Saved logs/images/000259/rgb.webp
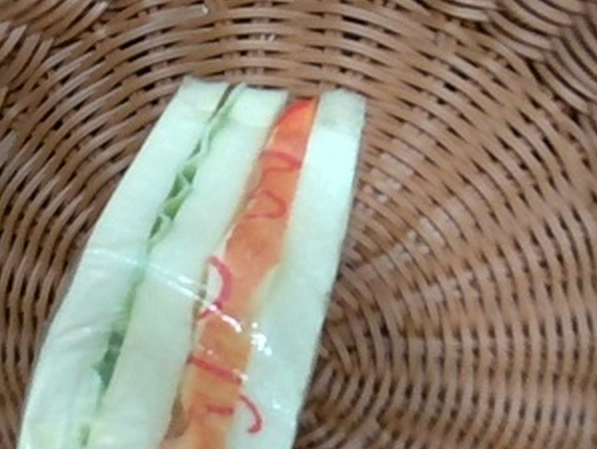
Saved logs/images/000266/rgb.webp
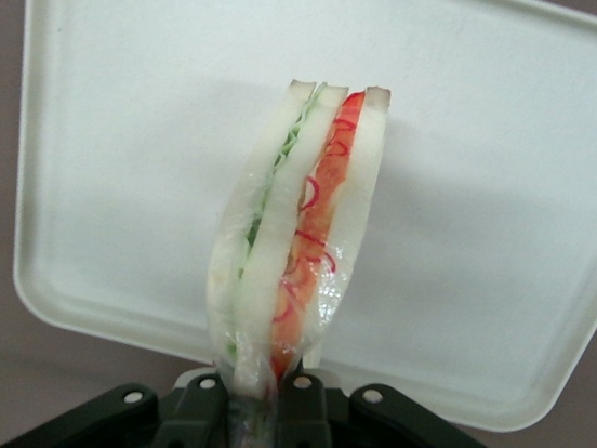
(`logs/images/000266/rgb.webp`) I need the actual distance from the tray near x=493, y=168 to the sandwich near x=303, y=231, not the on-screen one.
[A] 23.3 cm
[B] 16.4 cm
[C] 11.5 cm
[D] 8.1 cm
B
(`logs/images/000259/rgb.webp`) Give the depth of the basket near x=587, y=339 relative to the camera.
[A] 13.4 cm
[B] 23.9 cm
B
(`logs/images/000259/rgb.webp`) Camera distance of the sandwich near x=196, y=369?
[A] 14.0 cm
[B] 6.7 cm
A
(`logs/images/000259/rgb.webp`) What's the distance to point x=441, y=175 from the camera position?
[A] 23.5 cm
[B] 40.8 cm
A
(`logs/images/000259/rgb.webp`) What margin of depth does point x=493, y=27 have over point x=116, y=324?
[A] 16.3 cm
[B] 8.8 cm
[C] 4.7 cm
B
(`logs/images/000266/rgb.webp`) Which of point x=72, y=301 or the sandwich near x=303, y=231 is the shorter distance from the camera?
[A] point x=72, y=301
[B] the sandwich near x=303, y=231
B
